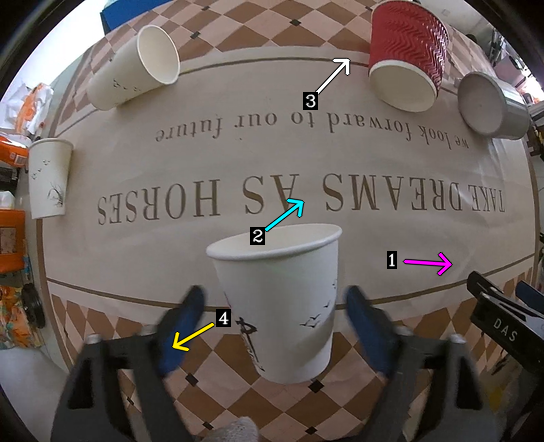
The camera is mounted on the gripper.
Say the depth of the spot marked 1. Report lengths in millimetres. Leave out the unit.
147
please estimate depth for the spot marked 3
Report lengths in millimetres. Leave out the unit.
151
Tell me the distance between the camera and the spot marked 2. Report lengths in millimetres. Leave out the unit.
153
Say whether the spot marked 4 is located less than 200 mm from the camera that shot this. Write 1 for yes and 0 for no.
1
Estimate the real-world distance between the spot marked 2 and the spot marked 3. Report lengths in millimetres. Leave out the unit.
163
